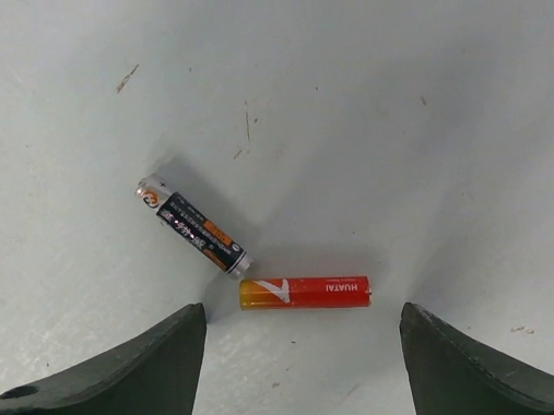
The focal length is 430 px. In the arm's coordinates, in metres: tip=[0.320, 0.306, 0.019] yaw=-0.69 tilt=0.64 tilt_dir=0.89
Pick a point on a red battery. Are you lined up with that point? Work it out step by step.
Red battery: at (348, 292)
Where the gripper would land if it went straight down: (302, 309)
Error right in the picture ~ 0.016 m
Error up in the picture ~ 0.009 m
Picture right, in the arm's axes = (cos(yaw), sin(yaw)) = (cos(-0.69), sin(-0.69)) = (0.771, -0.637)
Picture up, in the arm's axes = (-sin(yaw), cos(yaw)) = (0.637, 0.771)
Move = error right * picture right + error up * picture up = 0.016 * (0.771, -0.637) + 0.009 * (0.637, 0.771) = (0.018, -0.003) m
Goal = tip + move = (0.320, 0.306) + (0.018, -0.003) = (0.338, 0.303) m
Distance to move = sqrt(0.018**2 + (-0.003)**2) = 0.018 m
Lined up (within 0.02 m)? 0.018 < 0.02, so yes
